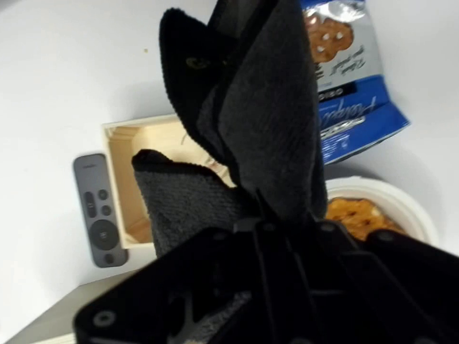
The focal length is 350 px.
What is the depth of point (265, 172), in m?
0.136
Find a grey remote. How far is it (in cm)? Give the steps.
Position in the image: (110, 256)
Edge pixels: (88, 155), (112, 266)
Apparent size = sqrt((112 - 88)**2 + (266 - 155)**2) = 114 px
Physical size ~ 14.1 cm
Distance = focal length * physical size / apparent size = 350 * 14.1 / 114 = 43.3 cm
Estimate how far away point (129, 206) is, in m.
0.385
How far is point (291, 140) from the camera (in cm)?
13.2
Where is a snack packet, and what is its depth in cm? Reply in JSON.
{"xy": [361, 118], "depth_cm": 34.0}
